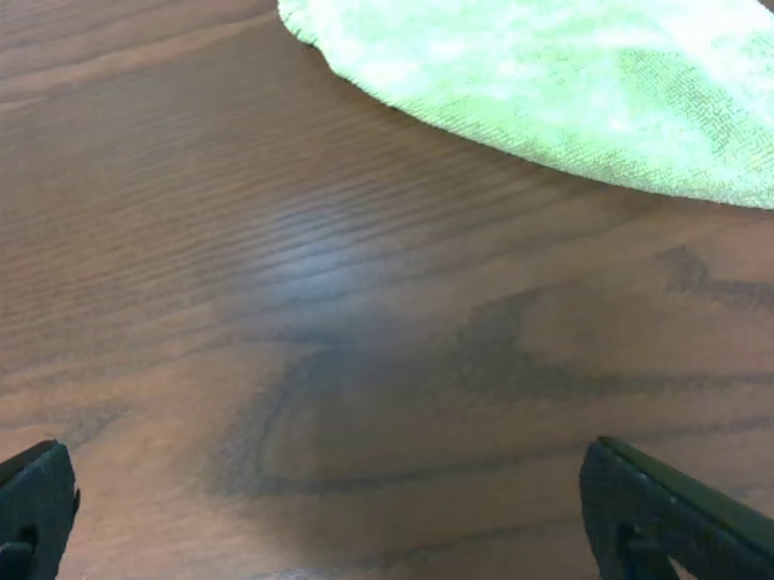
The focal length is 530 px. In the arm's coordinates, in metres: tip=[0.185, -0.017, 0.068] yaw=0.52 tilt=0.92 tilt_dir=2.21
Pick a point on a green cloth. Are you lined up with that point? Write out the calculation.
Green cloth: at (658, 95)
Where the gripper would land, going straight down: (358, 513)
Gap right in the picture ≈ 0.113 m
Gap up in the picture ≈ 0.133 m
Picture right, in the arm's axes = (cos(yaw), sin(yaw)) = (cos(0.52), sin(0.52)) = (0.868, 0.497)
Picture up, in the arm's axes = (-sin(yaw), cos(yaw)) = (-0.497, 0.868)
Move = gap right * picture right + gap up * picture up = 0.113 * (0.868, 0.497) + 0.133 * (-0.497, 0.868) = (0.032, 0.172) m
Goal = tip + move = (0.185, -0.017) + (0.032, 0.172) = (0.217, 0.155) m
Length of the move = sqrt(0.032^2 + 0.172^2) = 0.175 m
Lined up (within 0.02 m)? 0.175 >= 0.02, so no
